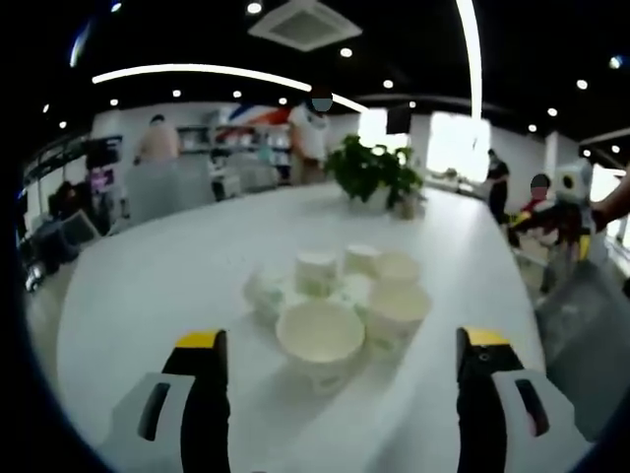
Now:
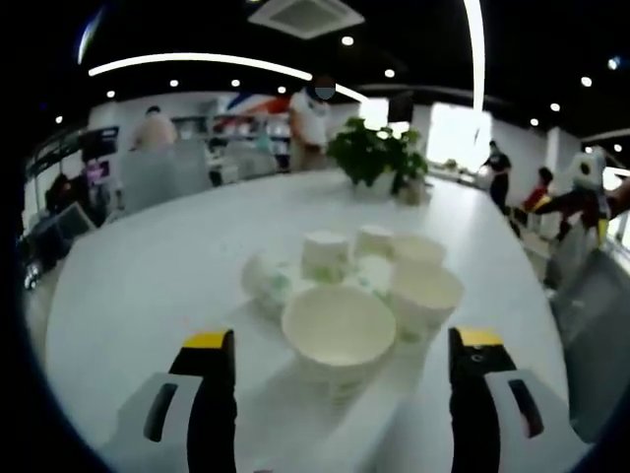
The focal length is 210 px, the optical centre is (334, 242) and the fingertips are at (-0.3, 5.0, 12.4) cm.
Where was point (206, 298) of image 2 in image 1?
[211, 308]
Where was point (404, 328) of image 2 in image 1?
[379, 337]
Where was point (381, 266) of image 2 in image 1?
[362, 284]
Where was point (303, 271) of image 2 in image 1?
[296, 286]
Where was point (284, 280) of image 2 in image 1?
[280, 294]
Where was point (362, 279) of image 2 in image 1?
[345, 295]
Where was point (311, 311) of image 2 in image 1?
[301, 322]
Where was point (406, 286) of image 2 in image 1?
[380, 302]
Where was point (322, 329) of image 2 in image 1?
[308, 335]
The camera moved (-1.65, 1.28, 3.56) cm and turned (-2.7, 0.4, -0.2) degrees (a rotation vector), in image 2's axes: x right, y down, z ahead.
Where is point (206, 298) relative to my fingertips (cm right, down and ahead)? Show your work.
In image 1: (211, 308)
Lens distortion: too large to triangulate
Estimated depth ≈ 24.5 cm
Right of the camera ≈ -17.8 cm
Down from the camera ≈ 7.7 cm
Offset = (right, down, depth) - fingertips = (-17.8, 7.7, 24.5) - (-0.3, 5.0, 12.4) = (-17.5, 2.7, 12.1) cm
Between the fingers? no
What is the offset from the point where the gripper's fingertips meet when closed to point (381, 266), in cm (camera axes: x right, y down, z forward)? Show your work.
In image 1: (362, 284)
Lens distortion: small
With the camera's turn undone = (362, 284) rotated by (2.7, -0.4, 0.2) degrees = (360, 274)
Shift in x = 360 - 381 = -21 px
Pixels from centre = 360 - 334 = 26 px
Depth = (focal length * move right - pixels from centre * move ahead) / shift = (210 * (-1.65) - 26 * 3.56) / (-21) = (-346.5 - 92.56) / (-21) = -439.06 / (-21) = 20.9 cm
Right of the camera ≈ 4.8 cm
Down from the camera ≈ 2.5 cm
Offset = (right, down, depth) - fingertips = (4.8, 2.5, 20.9) - (-0.3, 5.0, 12.4) = (5.1, -2.5, 8.5) cm
Between the fingers? no
